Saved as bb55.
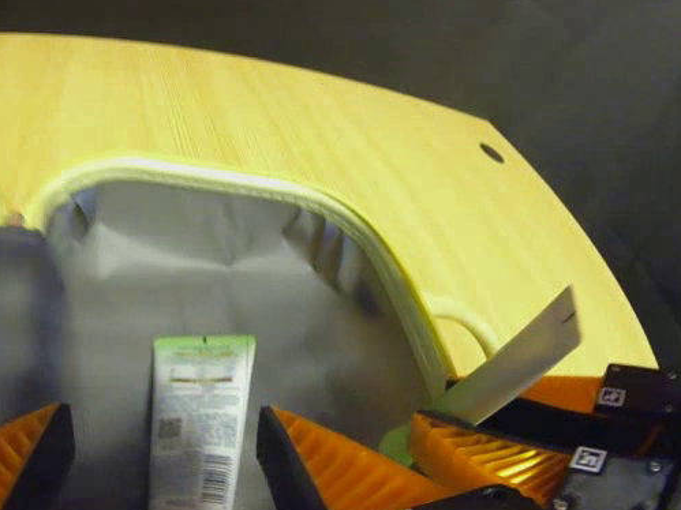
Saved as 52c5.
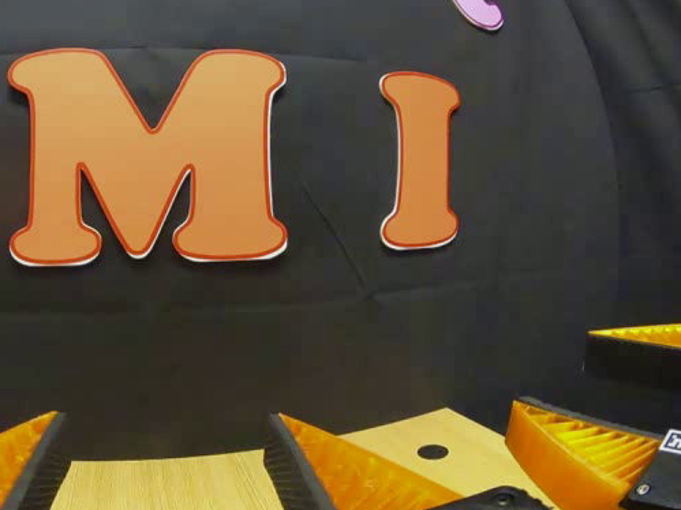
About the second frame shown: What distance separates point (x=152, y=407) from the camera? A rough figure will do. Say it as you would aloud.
Sixty centimetres
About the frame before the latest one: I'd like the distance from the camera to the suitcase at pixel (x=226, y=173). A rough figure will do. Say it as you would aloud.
Twenty-eight centimetres
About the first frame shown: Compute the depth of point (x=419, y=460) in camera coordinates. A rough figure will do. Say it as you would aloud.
Fifteen centimetres
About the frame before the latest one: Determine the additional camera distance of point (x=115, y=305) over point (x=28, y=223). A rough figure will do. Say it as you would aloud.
Six centimetres
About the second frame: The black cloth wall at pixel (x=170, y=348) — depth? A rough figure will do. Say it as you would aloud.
Fifty-nine centimetres
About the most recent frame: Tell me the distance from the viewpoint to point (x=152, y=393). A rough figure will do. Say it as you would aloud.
Fifty-nine centimetres
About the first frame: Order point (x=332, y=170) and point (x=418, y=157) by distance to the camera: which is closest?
Point (x=332, y=170)
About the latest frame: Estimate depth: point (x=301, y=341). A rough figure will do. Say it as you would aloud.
Sixty-eight centimetres
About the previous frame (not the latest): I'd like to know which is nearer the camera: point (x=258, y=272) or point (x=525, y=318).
Point (x=258, y=272)
